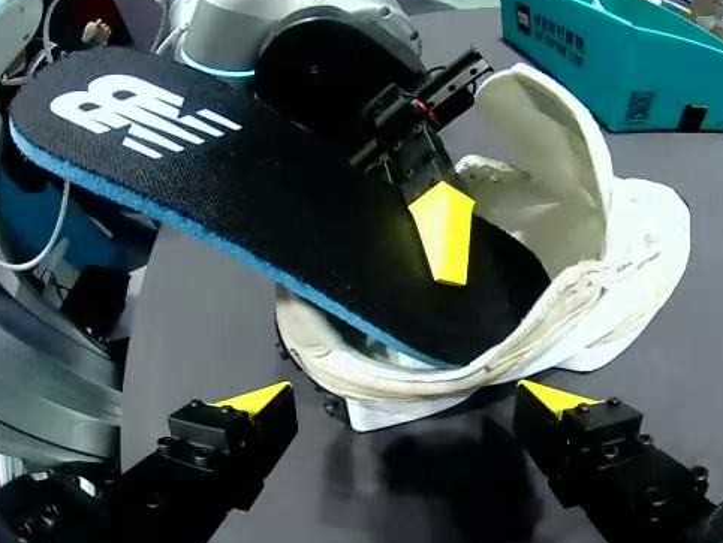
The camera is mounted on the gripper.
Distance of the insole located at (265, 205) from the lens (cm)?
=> Roughly 8.5 cm
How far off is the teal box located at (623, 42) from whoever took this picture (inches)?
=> Roughly 6.5 in
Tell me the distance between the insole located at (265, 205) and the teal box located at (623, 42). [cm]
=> Roughly 35.5 cm
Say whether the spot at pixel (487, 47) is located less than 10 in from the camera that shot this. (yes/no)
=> No
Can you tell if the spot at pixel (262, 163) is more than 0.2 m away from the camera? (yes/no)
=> No
